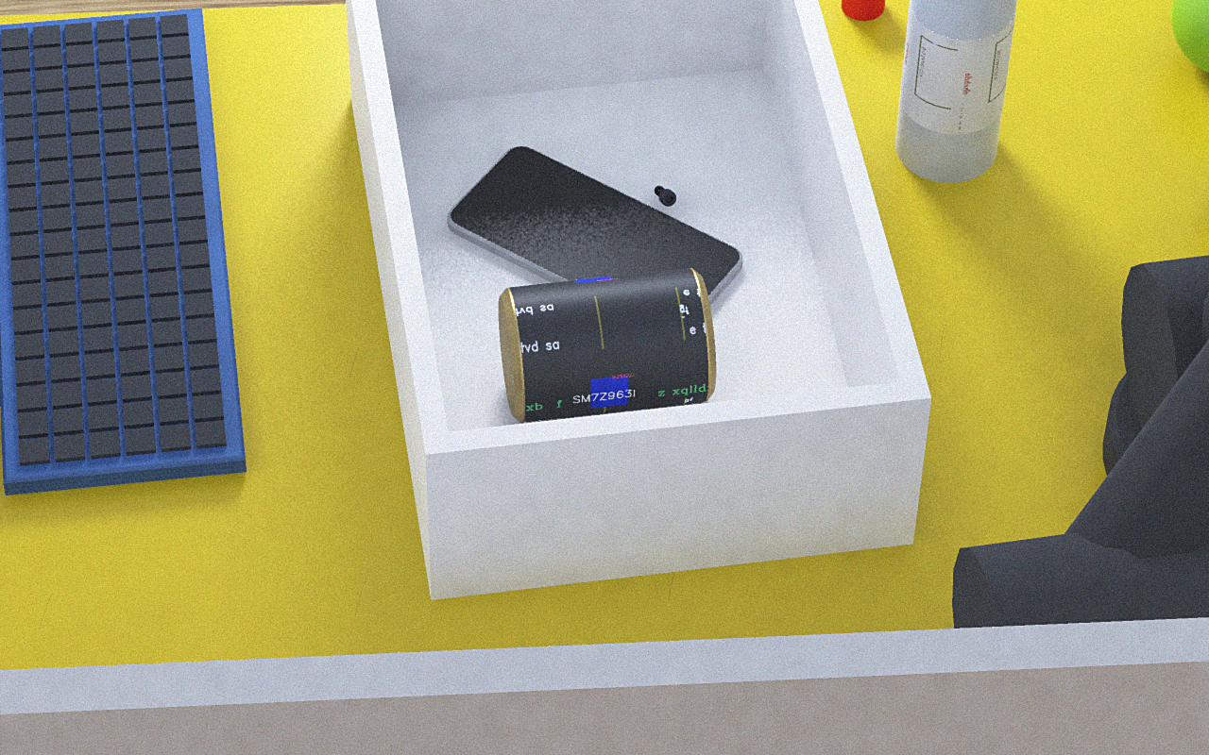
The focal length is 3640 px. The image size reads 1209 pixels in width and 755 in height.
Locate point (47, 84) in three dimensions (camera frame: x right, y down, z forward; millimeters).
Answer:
(-328, -173, 2147)

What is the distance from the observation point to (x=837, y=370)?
2.026 meters

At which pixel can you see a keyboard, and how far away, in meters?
(112,257), 2.056 meters

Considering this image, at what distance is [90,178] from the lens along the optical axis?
2098mm

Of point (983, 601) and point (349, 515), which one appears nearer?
point (983, 601)

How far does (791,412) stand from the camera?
1.852 metres

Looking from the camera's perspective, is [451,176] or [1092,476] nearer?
[1092,476]

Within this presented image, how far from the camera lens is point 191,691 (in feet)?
4.358

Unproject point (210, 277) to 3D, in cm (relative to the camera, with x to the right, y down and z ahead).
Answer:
(-22.2, -5.6, 204.7)

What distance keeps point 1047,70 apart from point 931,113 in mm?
132

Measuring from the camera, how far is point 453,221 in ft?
6.844

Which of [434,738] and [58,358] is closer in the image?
[434,738]

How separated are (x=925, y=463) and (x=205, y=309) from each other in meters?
0.409

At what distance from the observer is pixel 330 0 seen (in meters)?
3.415

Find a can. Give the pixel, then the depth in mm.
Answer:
(606,344), 1950 mm

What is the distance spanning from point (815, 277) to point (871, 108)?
0.146 metres

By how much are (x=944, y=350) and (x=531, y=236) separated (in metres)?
0.244

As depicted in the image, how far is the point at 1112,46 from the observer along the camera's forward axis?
2.204 metres

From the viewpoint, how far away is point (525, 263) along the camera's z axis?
2068mm
